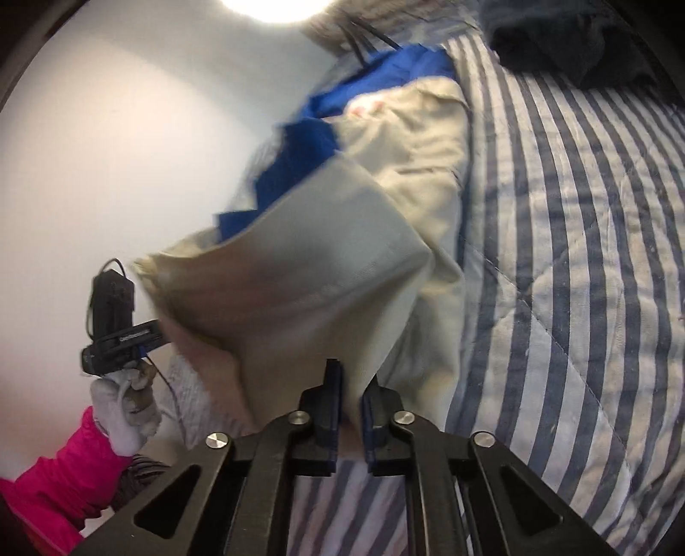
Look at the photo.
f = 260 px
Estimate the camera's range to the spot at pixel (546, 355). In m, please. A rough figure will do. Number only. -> 0.09
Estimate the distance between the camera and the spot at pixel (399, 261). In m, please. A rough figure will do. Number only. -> 0.11
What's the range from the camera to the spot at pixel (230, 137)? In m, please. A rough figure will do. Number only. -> 0.56
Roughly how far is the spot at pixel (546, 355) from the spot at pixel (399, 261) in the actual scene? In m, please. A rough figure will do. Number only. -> 0.08
